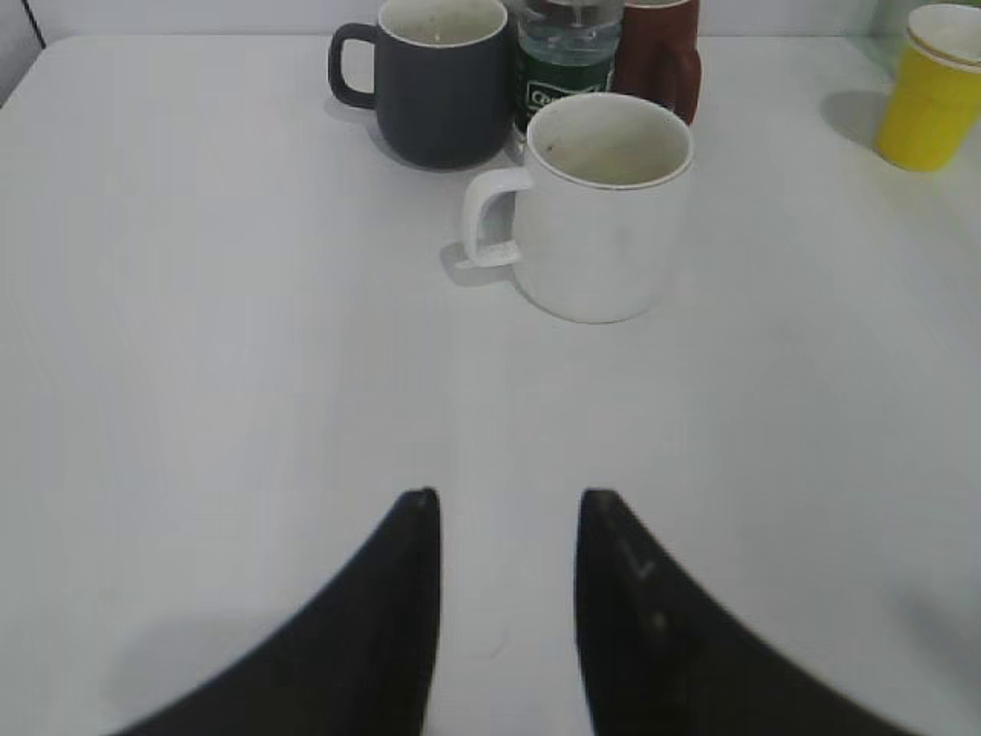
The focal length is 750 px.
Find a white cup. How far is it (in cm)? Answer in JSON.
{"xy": [587, 207], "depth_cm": 34.8}
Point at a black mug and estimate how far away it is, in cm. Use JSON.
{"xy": [440, 103], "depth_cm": 44.6}
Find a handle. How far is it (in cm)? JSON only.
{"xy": [356, 31], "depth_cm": 47.0}
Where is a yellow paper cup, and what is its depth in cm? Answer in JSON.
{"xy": [935, 108], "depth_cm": 46.3}
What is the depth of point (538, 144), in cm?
38.3
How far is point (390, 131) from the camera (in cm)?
47.7
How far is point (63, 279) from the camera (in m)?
0.409
